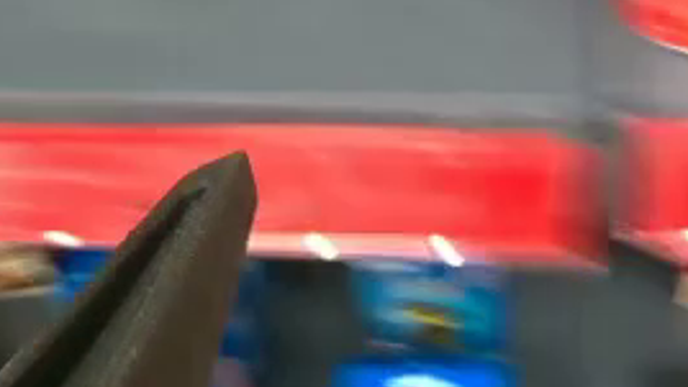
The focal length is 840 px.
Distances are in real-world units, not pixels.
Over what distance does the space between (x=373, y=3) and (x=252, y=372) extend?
366 millimetres

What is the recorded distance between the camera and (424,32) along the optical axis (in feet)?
0.997

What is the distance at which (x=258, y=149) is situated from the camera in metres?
0.283

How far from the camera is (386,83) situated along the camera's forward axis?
29.1 cm

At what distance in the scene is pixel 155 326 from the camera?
0.310ft

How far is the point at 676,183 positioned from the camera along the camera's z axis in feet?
0.931

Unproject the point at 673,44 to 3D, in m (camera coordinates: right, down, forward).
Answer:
(0.117, -0.054, 0.286)

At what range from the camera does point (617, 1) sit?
0.306 metres

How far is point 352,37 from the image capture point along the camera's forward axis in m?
0.306

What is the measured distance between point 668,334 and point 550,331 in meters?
0.090

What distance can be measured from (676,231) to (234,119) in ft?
0.530

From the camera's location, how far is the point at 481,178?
282mm

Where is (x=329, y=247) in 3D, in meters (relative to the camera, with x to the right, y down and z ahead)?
(-0.003, 0.018, 0.294)

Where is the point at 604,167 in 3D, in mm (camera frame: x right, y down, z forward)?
(90, -9, 282)

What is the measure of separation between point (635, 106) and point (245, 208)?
0.632 feet

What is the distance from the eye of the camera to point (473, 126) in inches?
10.94

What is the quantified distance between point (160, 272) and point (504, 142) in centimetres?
19.0

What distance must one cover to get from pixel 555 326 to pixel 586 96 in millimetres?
377
